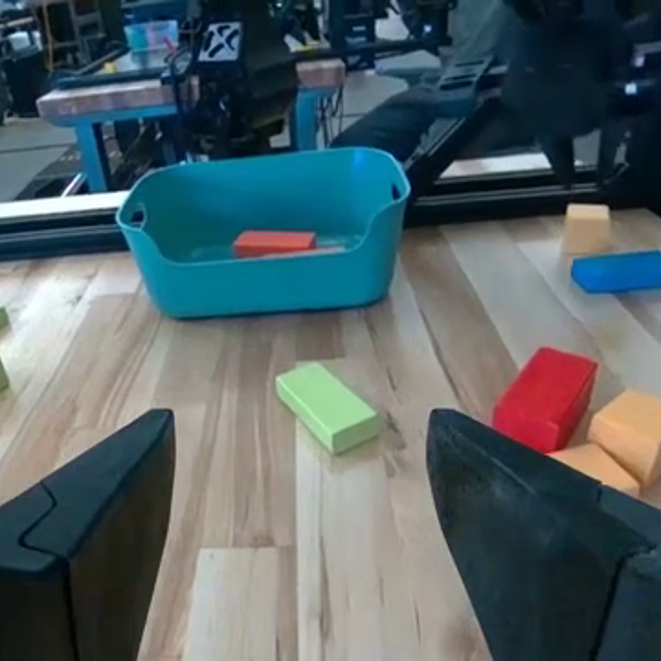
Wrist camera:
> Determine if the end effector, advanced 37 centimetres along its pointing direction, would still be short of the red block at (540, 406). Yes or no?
no
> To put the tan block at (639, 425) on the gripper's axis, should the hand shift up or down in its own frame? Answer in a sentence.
To aim directly at the tan block at (639, 425), the end effector must shift, in its own frame, down.
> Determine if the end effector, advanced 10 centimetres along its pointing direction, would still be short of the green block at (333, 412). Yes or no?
yes
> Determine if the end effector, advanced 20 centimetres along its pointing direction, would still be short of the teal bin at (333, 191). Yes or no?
yes
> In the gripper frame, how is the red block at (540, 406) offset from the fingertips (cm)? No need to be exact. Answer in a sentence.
Using the gripper's own axes, the move from the fingertips to the red block at (540, 406) is 12 centimetres to the right, 7 centimetres down and 15 centimetres forward.
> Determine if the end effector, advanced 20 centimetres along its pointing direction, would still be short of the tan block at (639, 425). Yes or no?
no
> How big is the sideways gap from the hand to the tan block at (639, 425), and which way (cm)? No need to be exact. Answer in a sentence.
Compared with the fingertips, the tan block at (639, 425) sits off to the side by 16 centimetres to the right.
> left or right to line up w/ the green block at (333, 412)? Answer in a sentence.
Relative to my fingers, the green block at (333, 412) is on my right.
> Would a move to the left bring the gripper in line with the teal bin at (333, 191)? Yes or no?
no
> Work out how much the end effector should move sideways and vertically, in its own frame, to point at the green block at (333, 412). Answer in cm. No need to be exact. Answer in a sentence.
In the end effector's frame, pointing the fingers straight at the green block at (333, 412) calls for a shift of 3 centimetres to the right and 9 centimetres down.
